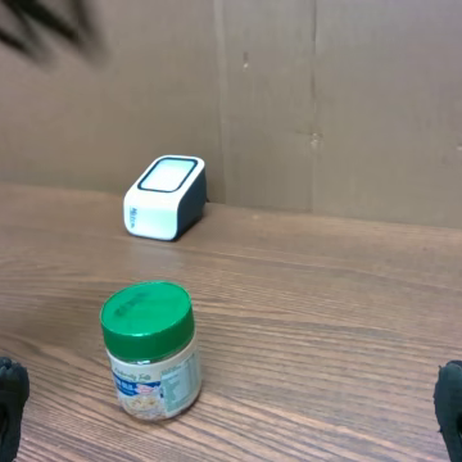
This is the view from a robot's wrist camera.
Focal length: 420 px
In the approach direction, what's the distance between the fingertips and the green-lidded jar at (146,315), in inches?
6.7 inches.
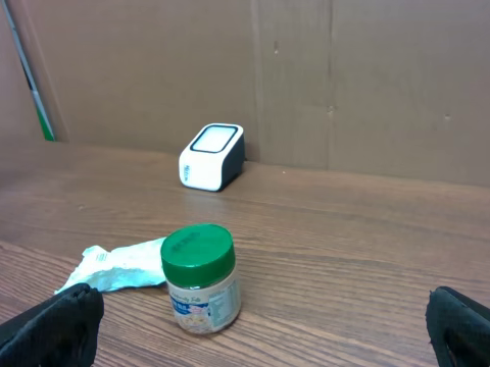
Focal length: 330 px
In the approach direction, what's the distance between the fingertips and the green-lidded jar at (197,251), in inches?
6.6 inches.
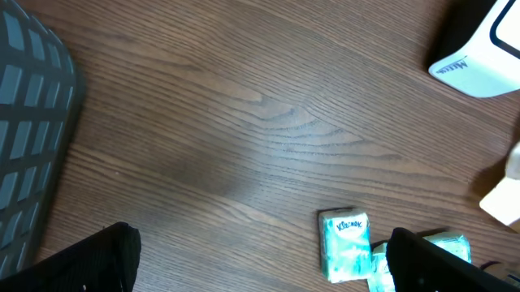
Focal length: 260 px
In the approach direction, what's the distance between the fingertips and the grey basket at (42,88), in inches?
4.4 inches.
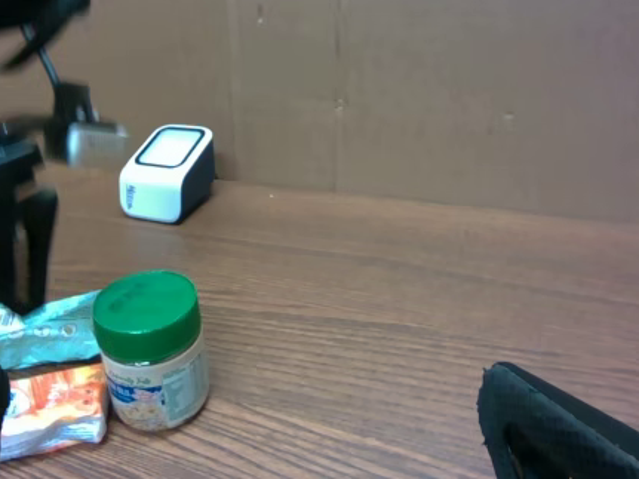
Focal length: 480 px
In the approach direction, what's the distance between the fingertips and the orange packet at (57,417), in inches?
5.5 inches.
